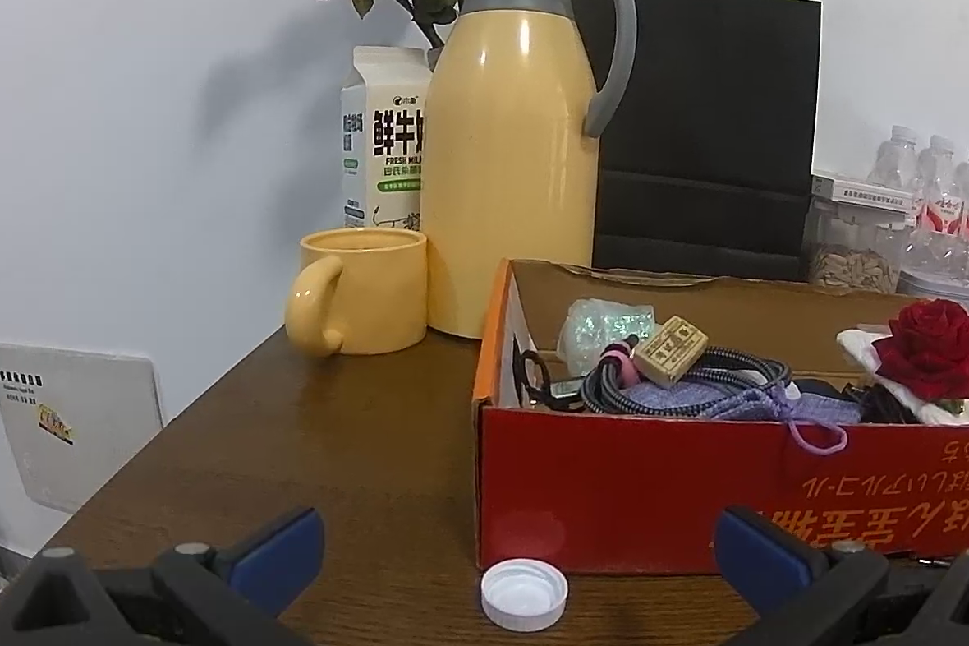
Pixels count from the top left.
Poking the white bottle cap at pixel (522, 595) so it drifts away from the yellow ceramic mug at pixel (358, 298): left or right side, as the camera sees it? Left
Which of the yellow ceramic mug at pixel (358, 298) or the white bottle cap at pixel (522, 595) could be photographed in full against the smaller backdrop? The white bottle cap
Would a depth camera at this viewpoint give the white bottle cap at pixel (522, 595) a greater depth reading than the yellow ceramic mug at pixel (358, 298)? No
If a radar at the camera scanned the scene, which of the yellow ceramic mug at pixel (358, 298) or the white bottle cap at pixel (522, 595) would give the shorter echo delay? The white bottle cap
